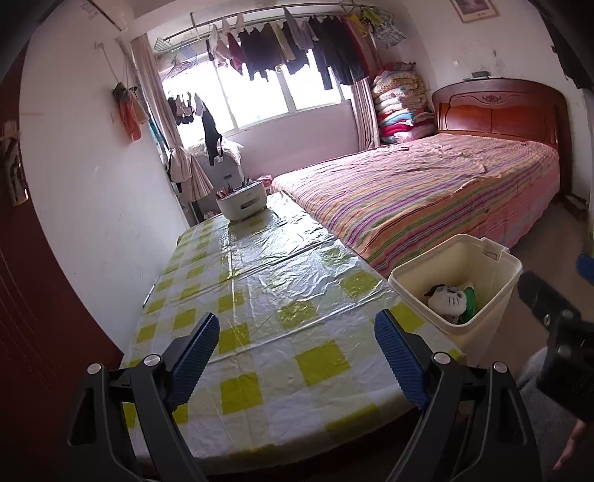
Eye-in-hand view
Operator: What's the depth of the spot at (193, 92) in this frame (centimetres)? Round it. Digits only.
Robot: 153
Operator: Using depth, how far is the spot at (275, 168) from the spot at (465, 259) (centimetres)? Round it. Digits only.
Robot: 273
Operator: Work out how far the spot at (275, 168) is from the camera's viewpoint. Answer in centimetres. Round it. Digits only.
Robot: 279
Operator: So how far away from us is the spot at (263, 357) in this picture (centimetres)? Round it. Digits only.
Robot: 29
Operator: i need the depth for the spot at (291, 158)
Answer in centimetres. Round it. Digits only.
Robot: 279
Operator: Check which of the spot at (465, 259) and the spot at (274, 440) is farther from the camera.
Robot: spot at (465, 259)
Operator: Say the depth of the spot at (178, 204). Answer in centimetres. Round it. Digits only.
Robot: 164
